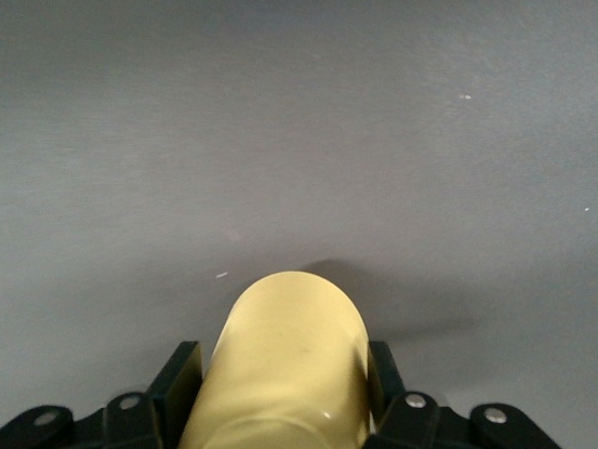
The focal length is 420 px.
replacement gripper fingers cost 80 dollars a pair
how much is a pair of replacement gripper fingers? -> a pair costs 80 dollars.
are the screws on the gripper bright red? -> no, they're silvery
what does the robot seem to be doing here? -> gripping or picking something up
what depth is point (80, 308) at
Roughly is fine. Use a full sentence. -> From where the picture was taken, point (80, 308) is about 23 cm away.
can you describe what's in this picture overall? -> a smooth yellow, rounded object that looks like a cup sits between two black gripper fingers at the bottom of the view. behind it is a plain grey surface with a few tiny white specks and a soft shadow.
